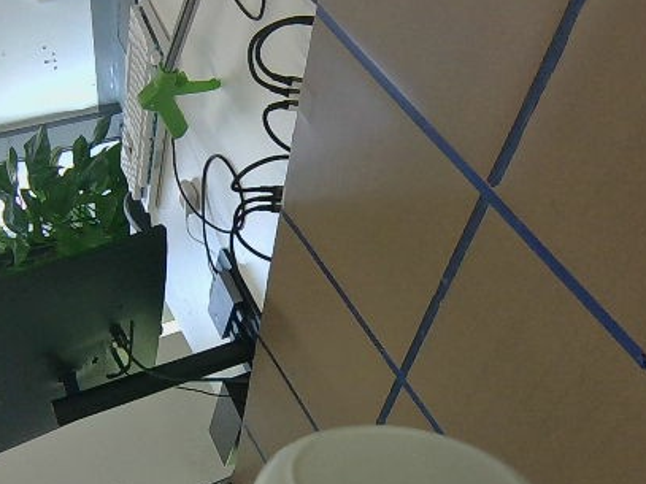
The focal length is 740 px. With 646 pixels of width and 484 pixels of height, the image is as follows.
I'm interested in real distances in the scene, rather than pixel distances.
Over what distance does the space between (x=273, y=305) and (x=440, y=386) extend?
1.059 feet

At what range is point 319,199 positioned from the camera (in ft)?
2.40

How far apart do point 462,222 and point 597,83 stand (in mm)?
161

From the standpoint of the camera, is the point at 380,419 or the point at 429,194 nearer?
the point at 429,194

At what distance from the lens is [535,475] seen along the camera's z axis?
55.8cm

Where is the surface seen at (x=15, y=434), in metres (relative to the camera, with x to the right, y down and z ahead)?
(-0.500, 0.311, 1.175)

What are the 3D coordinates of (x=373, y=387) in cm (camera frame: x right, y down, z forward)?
(5.2, 14.9, 74.5)

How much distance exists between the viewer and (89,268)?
961mm

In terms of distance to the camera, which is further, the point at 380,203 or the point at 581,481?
the point at 380,203

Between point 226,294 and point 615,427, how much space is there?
80.9cm

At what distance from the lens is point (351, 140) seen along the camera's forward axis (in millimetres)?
650

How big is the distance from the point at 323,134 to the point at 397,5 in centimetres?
16.9

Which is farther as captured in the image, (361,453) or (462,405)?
(462,405)

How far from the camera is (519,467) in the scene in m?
0.57

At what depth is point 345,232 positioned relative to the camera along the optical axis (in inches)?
27.85

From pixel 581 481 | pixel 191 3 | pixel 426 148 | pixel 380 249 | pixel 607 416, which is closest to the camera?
pixel 607 416

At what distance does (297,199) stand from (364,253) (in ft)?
0.40

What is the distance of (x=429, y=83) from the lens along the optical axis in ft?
1.77

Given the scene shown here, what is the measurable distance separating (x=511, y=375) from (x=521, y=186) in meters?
0.15

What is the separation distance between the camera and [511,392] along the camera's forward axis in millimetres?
555

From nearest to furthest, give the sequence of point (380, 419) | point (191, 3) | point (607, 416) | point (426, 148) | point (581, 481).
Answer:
point (607, 416), point (581, 481), point (426, 148), point (380, 419), point (191, 3)

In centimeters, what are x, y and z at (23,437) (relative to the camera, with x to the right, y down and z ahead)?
(-49.5, 32.2, 119.6)

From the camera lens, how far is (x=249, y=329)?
1.18 m
